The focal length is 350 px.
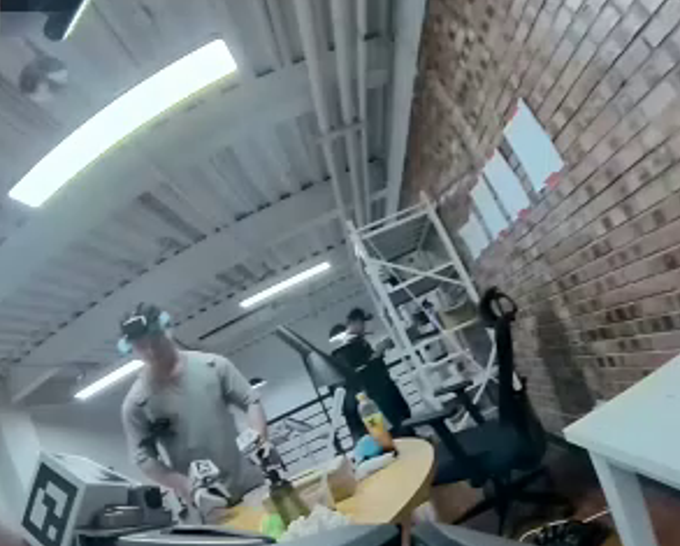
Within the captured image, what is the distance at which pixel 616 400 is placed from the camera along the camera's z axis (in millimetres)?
491

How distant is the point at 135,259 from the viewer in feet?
12.598

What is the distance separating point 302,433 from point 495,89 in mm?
4275

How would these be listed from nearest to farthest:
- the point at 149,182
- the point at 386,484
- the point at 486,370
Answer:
the point at 386,484
the point at 486,370
the point at 149,182

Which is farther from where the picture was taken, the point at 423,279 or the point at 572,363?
the point at 423,279

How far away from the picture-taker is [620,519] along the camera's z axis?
1.327 ft

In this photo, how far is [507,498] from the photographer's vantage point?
128.8 cm

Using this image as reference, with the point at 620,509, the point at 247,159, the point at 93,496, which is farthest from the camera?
the point at 247,159

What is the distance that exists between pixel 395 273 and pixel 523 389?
58.59 inches

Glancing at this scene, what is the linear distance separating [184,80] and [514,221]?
165.8 cm

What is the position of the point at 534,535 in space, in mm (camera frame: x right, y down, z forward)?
(817, 1105, 1072)

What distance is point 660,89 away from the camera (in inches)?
23.99

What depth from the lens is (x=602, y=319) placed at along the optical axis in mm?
1112

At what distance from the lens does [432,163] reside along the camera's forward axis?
2.320 m

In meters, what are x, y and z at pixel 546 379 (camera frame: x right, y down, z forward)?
(1.215, 0.597, 1.765)

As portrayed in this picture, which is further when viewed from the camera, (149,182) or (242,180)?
(242,180)

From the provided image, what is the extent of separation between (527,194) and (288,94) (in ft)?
5.782

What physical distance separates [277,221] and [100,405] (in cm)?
373.0

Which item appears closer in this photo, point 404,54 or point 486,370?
point 404,54

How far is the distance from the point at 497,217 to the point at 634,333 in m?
0.920

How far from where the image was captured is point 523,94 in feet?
3.751

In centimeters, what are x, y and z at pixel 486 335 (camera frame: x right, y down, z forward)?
(106.3, 43.5, 237.9)

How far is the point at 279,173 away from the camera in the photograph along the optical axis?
11.902 ft
